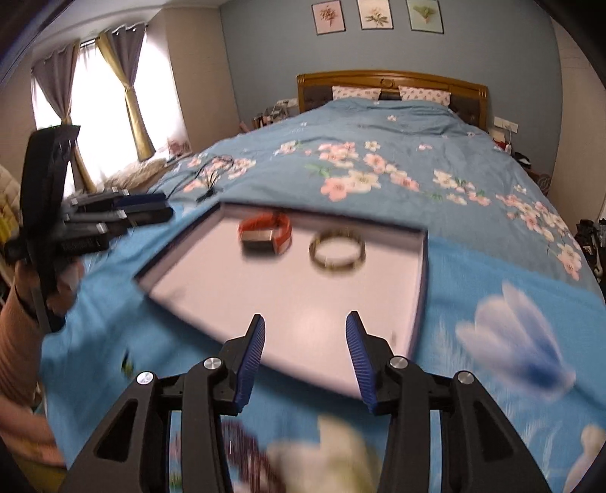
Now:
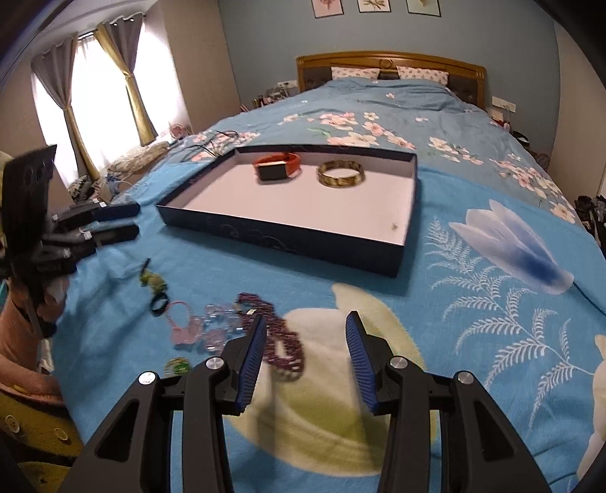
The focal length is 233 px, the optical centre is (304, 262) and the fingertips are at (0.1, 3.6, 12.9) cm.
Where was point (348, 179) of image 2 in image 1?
[344, 267]
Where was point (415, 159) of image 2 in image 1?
[425, 236]
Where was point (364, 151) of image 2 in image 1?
[367, 222]
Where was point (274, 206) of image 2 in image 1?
[258, 301]
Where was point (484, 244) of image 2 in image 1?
[490, 354]
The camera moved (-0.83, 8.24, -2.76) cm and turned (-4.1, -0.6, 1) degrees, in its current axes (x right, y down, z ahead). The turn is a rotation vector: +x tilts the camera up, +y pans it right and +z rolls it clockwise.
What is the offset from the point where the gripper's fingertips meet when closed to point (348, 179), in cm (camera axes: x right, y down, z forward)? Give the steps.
Match in image 1: (344, 267)
Lens distortion: small
With the camera's turn undone = (344, 267) rotated by (4.1, 0.6, -1) degrees = (346, 250)
Parallax in y = 250 − 179 = 71 px
Pixels from centre = 250 − 262 = -12 px
Depth = (focal length × move down − pixels from centre × move ahead) / parallax = (233 × 8.24 − (-12) × (-2.76)) / 71 = (1919.92 − 33.12) / 71 = 1886.8 / 71 = 26.6 cm
Right of the camera ≈ 5.3 cm
Down from the camera ≈ -10.1 cm
Offset = (right, down, depth) − fingertips = (5.3, -10.1, 26.6) − (0.1, 3.6, 12.9) = (5.2, -13.7, 13.7) cm
Between the fingers? no
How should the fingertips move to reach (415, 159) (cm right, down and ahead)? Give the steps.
Match in image 1: (425, 236)
Lens distortion: too large to triangulate
Depth by eye ≈ 24.7 cm
Right of the camera ≈ 13.9 cm
Down from the camera ≈ -12.9 cm
Offset = (right, down, depth) − fingertips = (13.9, -12.9, 24.7) − (0.1, 3.6, 12.9) = (13.8, -16.5, 11.8) cm
Between the fingers? no
